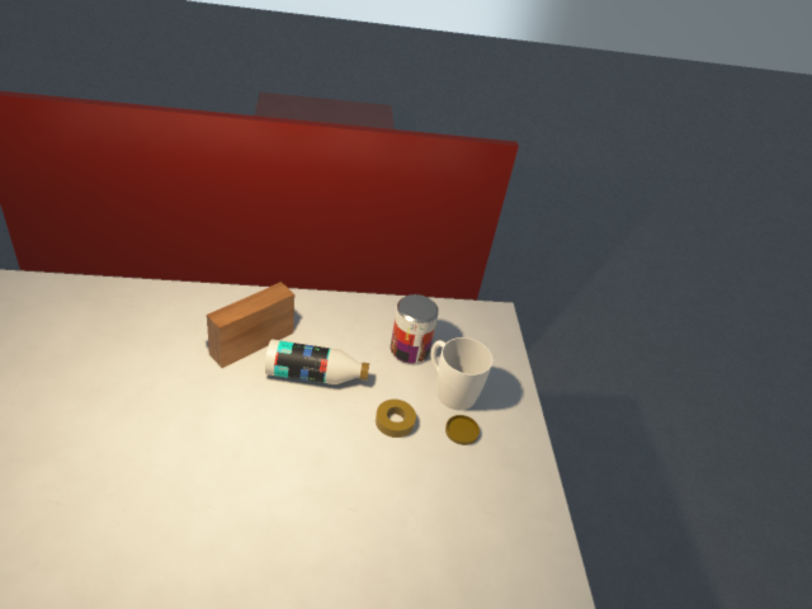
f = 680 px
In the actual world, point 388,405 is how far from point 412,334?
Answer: approx. 13.3 cm
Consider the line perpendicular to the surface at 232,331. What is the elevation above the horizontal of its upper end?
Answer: approx. 0°
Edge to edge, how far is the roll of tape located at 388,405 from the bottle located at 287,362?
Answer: approx. 5.0 cm
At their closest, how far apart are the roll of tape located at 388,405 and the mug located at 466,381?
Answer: approx. 5.8 cm
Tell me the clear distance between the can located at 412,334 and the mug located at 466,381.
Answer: approx. 1.8 cm
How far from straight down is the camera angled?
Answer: approx. 49°
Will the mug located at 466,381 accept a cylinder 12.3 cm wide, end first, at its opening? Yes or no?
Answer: no
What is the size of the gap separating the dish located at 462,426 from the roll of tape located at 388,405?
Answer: approx. 5.2 cm
